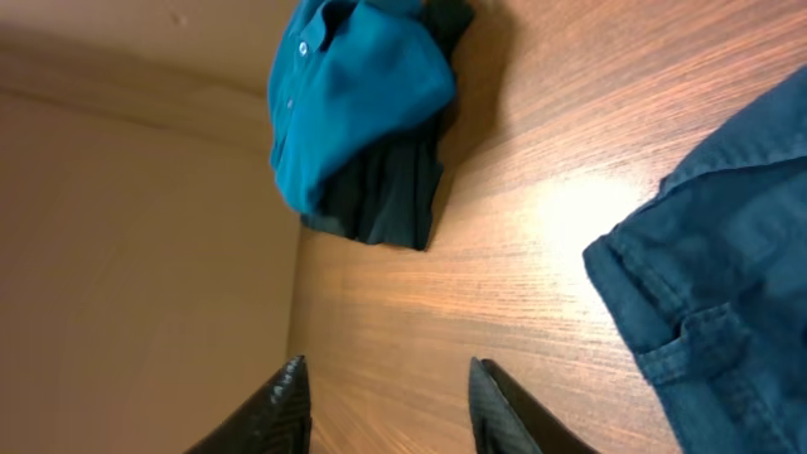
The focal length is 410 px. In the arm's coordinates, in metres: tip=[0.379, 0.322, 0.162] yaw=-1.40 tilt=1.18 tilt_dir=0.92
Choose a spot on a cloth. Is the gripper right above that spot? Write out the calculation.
Cloth: at (729, 384)
Spot straight below the gripper: (710, 370)
Error right in the picture ~ 0.004 m
Error up in the picture ~ -0.005 m
Picture right, in the arm's axes = (cos(yaw), sin(yaw)) = (cos(-1.40), sin(-1.40)) = (0.170, -0.985)
Picture up, in the arm's axes = (-sin(yaw), cos(yaw)) = (0.985, 0.170)
Move = error right * picture right + error up * picture up = 0.004 * (0.170, -0.985) + (-0.005) * (0.985, 0.170) = (-0.004, -0.005) m
New position = tip + move = (0.379, 0.322) + (-0.004, -0.005) = (0.375, 0.317) m
Distance to move = sqrt((-0.004)**2 + (-0.005)**2) = 0.006 m
Lined up (within 0.02 m)? 0.006 < 0.02, so yes
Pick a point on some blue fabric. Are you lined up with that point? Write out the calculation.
Blue fabric: at (362, 77)
Spot straight below the gripper: (710, 370)
Error right in the picture ~ -0.181 m
Error up in the picture ~ 0.231 m
Picture right, in the arm's axes = (cos(yaw), sin(yaw)) = (cos(-1.40), sin(-1.40)) = (0.170, -0.985)
Picture up, in the arm's axes = (-sin(yaw), cos(yaw)) = (0.985, 0.170)
Move = error right * picture right + error up * picture up = -0.181 * (0.170, -0.985) + 0.231 * (0.985, 0.170) = (0.197, 0.218) m
New position = tip + move = (0.379, 0.322) + (0.197, 0.218) = (0.576, 0.540) m
Distance to move = sqrt(0.197**2 + 0.218**2) = 0.294 m
Lined up (within 0.02 m)? 0.294 >= 0.02, so no
